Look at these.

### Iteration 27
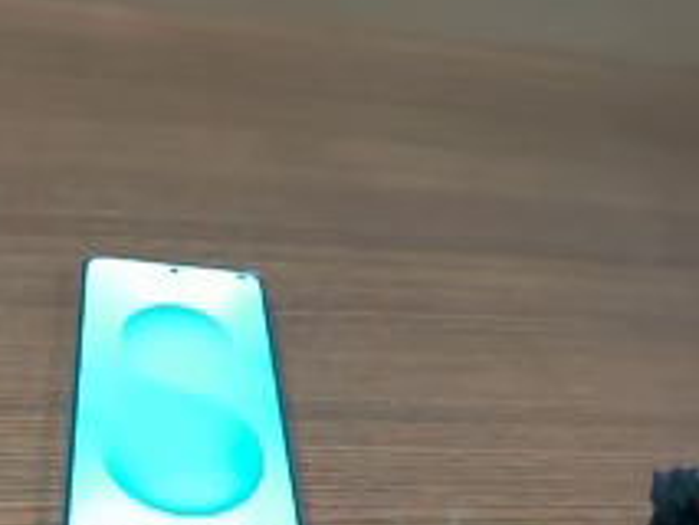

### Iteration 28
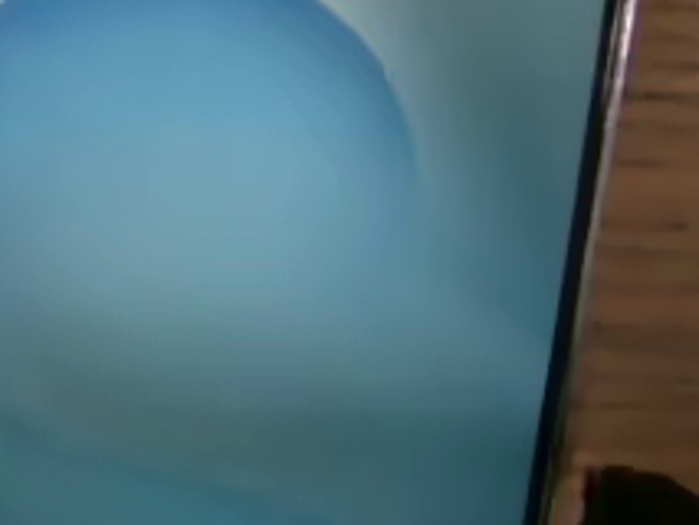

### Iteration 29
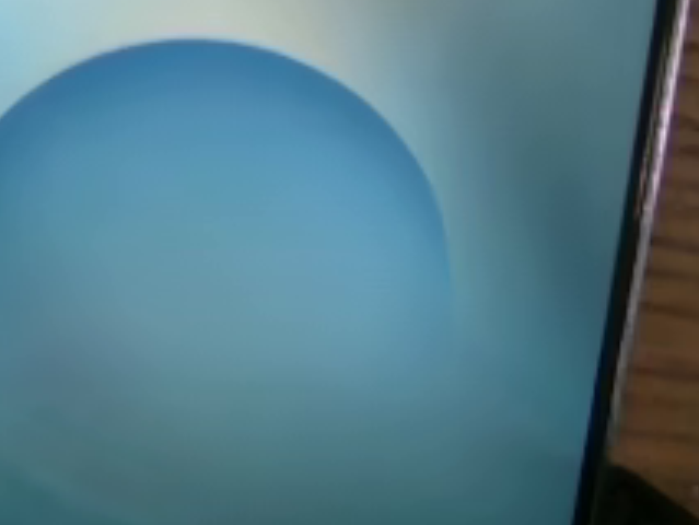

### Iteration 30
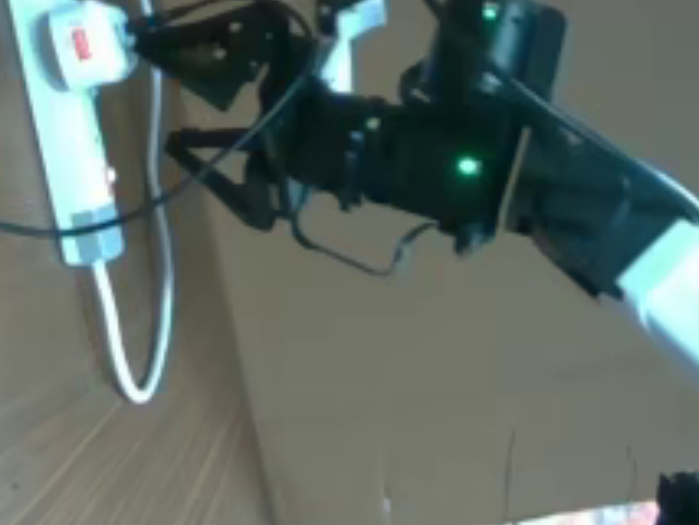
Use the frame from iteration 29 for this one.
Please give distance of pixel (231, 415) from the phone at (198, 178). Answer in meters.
0.020 m
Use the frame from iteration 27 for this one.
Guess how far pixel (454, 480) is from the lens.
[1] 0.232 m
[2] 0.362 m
2
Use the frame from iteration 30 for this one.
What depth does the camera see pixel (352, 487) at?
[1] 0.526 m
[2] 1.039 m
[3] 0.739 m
2
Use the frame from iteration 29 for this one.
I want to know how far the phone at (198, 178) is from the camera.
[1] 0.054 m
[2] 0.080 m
2
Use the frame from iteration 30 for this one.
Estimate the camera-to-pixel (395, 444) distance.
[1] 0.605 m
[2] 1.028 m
2
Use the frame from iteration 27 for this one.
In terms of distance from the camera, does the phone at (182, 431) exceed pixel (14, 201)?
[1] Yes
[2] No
2
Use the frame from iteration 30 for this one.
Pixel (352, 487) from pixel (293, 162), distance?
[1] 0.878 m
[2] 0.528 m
2
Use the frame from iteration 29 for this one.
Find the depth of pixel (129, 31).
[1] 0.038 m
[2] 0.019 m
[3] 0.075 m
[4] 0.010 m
3
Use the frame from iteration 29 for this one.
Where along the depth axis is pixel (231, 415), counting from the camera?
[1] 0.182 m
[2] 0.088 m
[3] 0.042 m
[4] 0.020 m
2
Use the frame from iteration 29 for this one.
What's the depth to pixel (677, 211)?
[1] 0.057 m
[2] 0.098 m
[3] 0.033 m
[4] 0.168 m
2
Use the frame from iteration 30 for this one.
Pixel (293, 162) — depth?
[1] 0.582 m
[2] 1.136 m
1
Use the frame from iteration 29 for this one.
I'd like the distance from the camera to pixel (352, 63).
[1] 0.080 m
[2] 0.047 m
1
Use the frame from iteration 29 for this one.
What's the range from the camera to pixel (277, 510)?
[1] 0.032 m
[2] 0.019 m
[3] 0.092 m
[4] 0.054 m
3
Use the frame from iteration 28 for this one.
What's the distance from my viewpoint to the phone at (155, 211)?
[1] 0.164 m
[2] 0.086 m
2
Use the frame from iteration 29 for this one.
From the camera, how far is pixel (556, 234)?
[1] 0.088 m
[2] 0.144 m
1
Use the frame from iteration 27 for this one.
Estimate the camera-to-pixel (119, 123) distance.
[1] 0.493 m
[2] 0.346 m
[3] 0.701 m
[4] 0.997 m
1
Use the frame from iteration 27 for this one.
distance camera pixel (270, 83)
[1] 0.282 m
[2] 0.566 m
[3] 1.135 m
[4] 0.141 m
2
